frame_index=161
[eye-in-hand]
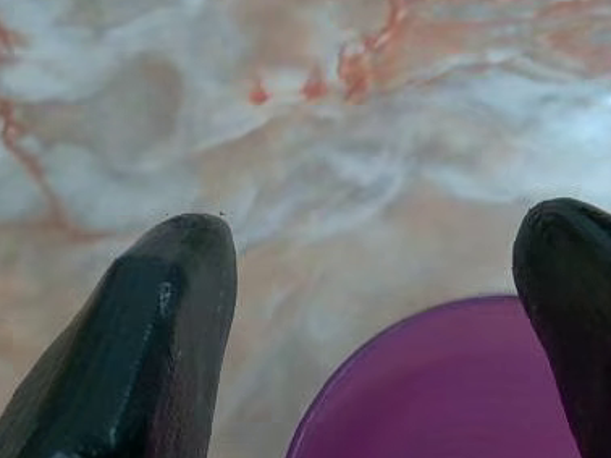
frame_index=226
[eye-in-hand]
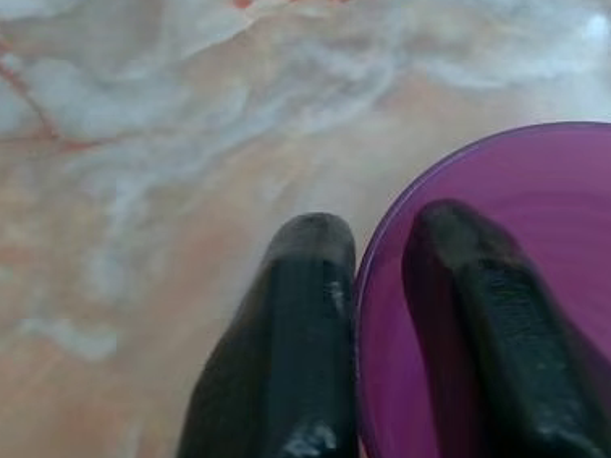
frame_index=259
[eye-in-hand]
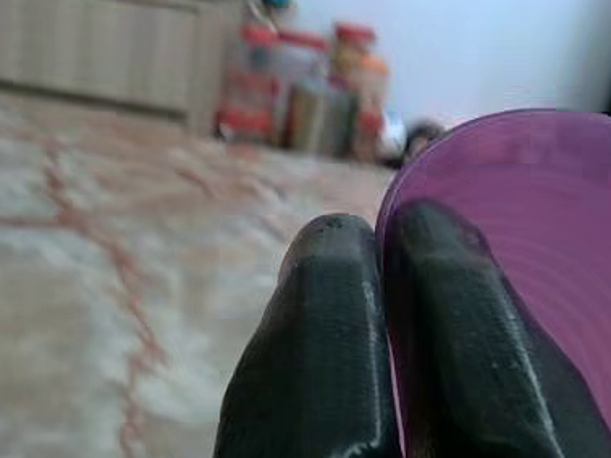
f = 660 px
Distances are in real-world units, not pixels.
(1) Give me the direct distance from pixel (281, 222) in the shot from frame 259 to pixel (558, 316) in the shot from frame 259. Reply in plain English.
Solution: approx 524 millimetres
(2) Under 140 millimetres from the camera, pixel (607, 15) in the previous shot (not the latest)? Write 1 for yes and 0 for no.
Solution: 0
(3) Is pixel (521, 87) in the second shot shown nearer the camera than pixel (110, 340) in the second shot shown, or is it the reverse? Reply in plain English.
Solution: That's pixel (110, 340) in the second shot shown.
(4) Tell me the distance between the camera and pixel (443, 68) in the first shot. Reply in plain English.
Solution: 273 millimetres.
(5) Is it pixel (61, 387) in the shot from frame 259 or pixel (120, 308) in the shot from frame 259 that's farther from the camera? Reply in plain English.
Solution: I'd go with pixel (120, 308) in the shot from frame 259.
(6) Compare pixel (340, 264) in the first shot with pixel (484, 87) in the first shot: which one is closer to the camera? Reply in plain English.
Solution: Pixel (340, 264) in the first shot, I think.
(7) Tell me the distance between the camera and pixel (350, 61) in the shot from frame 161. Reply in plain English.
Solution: It's 282 millimetres away.
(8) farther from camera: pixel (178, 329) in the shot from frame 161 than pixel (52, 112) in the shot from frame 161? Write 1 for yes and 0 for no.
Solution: 0
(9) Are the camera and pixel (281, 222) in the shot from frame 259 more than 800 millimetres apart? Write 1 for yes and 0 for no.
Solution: 0
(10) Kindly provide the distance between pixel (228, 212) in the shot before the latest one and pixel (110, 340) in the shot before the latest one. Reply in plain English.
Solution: 51 millimetres
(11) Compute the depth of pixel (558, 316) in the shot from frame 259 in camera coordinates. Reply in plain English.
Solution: About 127 millimetres.
